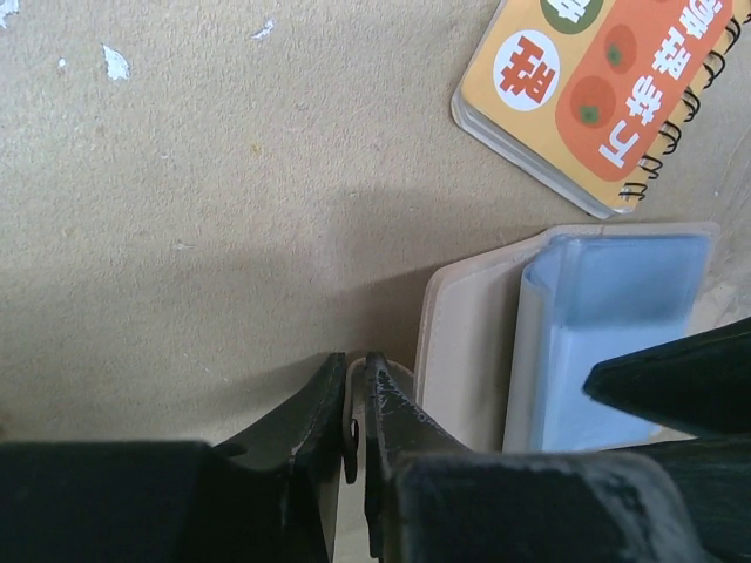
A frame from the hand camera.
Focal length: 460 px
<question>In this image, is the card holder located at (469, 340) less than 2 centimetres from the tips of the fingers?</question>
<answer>No.</answer>
